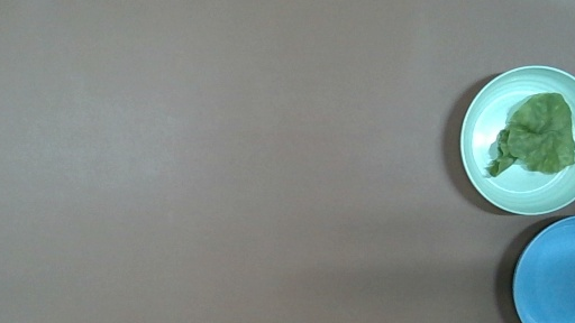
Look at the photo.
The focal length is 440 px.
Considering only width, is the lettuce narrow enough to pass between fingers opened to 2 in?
No
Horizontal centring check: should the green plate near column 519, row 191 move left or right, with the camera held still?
Left
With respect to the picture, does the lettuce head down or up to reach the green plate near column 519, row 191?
Down
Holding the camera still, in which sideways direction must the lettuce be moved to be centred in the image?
Left
